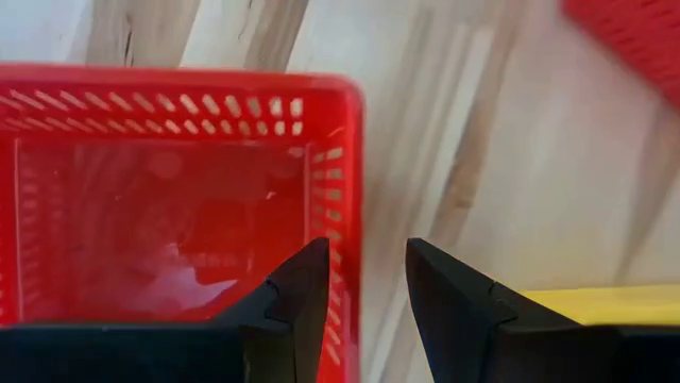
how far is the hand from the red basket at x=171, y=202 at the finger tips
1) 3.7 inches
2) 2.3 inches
1) 3.7 inches
